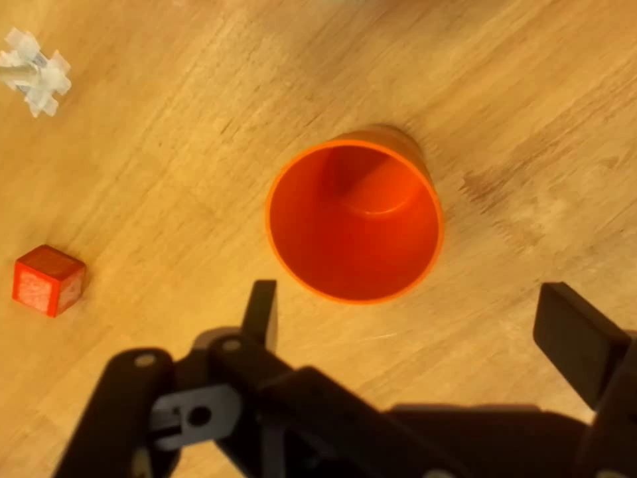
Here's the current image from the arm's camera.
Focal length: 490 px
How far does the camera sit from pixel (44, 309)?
Around 35.6 centimetres.
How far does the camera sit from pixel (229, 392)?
Around 11.0 centimetres.
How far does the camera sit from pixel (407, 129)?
Around 27.1 centimetres.
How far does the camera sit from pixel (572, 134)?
Around 25.2 centimetres.
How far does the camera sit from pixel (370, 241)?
Around 27.1 centimetres.
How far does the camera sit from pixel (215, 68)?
Around 28.3 centimetres.
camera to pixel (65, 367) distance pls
Around 42.1 centimetres.
